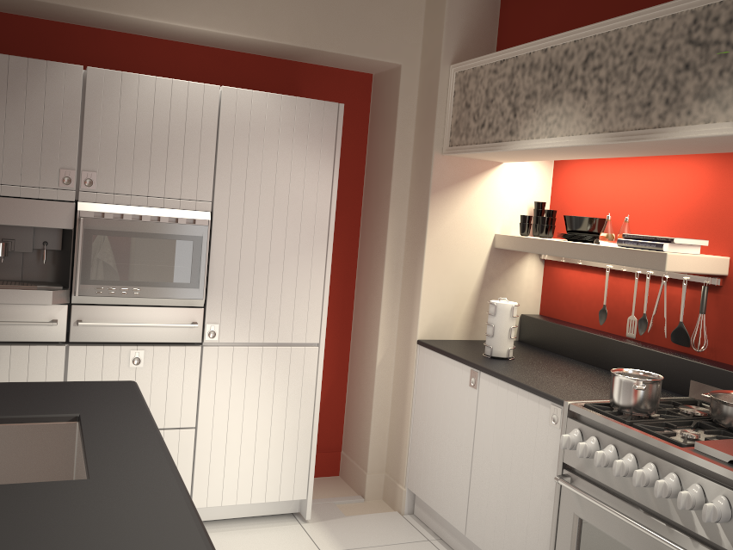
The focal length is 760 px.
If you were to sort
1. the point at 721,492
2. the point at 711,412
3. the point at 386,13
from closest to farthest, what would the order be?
the point at 721,492
the point at 711,412
the point at 386,13

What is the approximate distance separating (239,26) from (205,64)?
0.47 metres

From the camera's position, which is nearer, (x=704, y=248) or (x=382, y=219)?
(x=704, y=248)

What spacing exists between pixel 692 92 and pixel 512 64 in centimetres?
121

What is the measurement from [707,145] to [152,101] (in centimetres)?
246

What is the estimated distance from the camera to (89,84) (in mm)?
3522

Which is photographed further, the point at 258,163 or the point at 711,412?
the point at 258,163

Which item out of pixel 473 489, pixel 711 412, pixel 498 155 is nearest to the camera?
pixel 711 412

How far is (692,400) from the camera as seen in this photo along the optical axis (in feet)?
10.8

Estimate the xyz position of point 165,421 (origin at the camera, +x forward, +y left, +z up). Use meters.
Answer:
(3.83, 0.99, -0.72)

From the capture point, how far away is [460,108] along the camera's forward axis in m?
4.15

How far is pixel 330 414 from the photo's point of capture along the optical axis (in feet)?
16.3

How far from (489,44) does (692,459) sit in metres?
2.69

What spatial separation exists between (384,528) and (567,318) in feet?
5.15

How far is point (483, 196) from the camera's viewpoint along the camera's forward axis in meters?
4.43

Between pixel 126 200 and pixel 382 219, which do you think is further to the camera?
pixel 382 219

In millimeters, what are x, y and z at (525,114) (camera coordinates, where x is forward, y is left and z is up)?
(3582, -754, 759)

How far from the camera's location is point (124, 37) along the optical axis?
4241 mm

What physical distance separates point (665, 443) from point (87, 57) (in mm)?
3479

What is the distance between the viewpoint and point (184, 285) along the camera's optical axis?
377 cm

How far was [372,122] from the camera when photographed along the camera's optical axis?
15.7ft

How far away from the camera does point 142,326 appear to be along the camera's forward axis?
369 cm

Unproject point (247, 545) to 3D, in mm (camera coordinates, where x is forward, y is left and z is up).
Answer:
(3880, 595, -1352)
